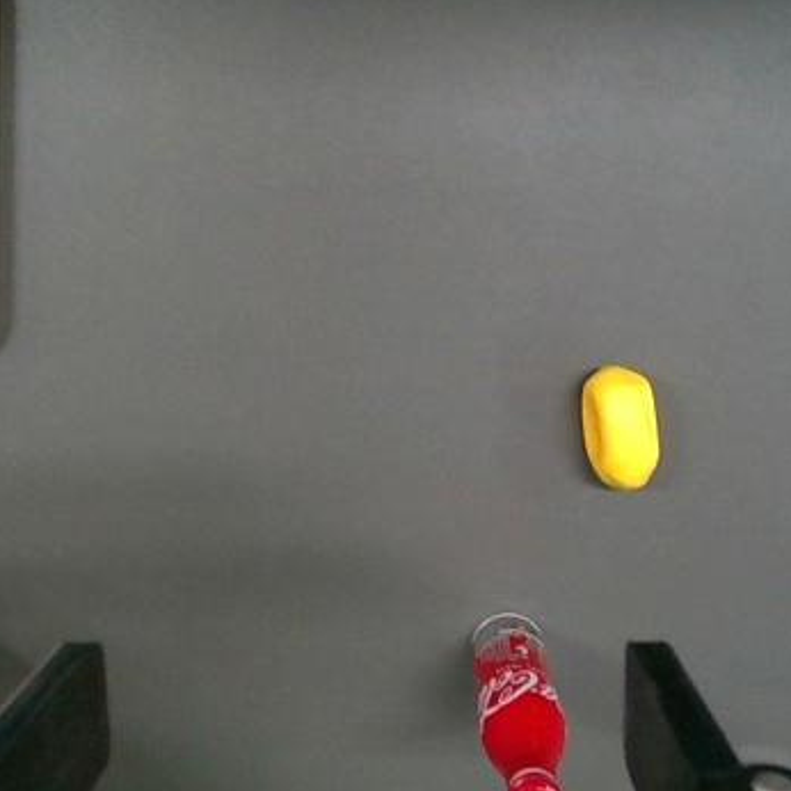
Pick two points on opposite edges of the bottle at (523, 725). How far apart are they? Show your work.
Actual span ≈ 4.8 cm
Edges: (481, 729), (563, 722)
Apparent span = √((563 - 481)² + (729 - 722)²) = 82 px
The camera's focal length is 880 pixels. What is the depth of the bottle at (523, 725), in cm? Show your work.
Depth = focal length · actual span / apparent span = 880 · 4.8 / 82 = 51.5 cm
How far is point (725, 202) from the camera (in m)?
0.589
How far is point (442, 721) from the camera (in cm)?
64.6
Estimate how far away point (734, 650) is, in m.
0.637
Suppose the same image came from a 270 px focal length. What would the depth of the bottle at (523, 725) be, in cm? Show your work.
Depth = focal length · actual span / apparent span = 270 · 4.8 / 82 = 15.8 cm
